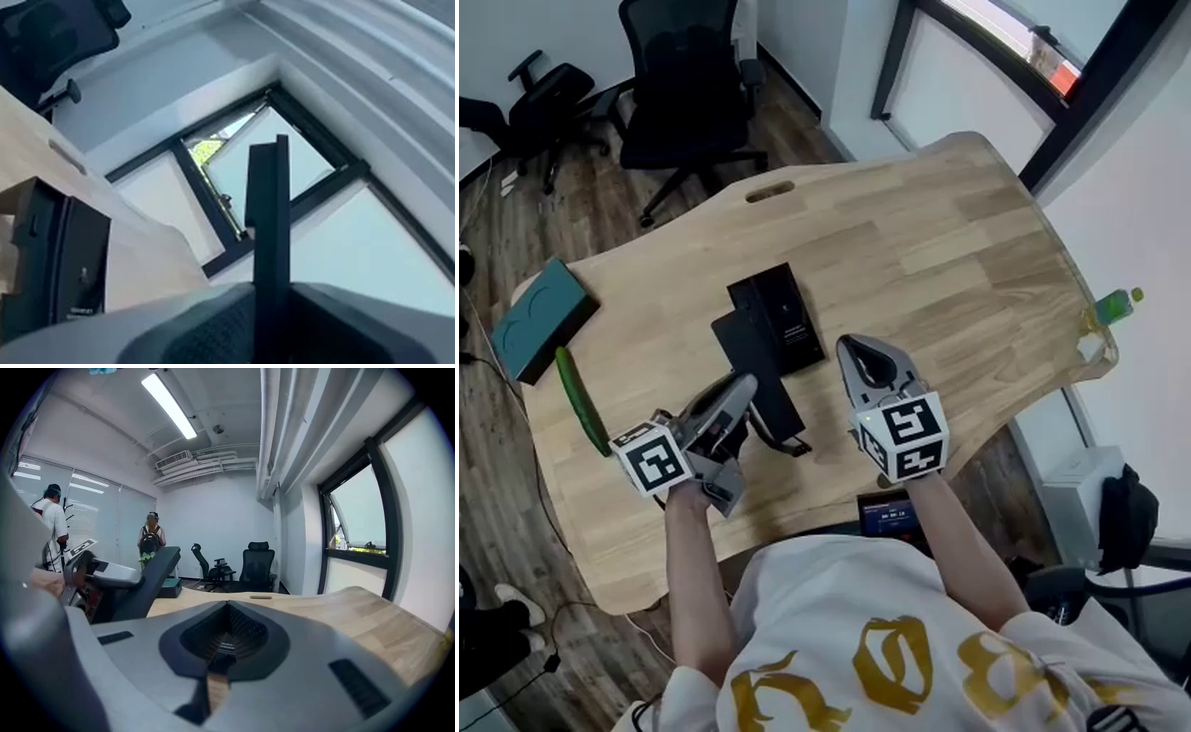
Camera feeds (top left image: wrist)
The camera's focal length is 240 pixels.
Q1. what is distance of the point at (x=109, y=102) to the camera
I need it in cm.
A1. 159 cm.

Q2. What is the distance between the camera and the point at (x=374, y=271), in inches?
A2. 43 in.

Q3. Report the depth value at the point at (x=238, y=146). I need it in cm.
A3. 182 cm.

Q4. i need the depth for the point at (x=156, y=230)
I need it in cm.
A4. 77 cm.

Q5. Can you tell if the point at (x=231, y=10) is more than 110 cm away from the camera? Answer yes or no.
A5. Yes.

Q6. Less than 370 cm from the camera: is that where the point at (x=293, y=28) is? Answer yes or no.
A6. Yes.

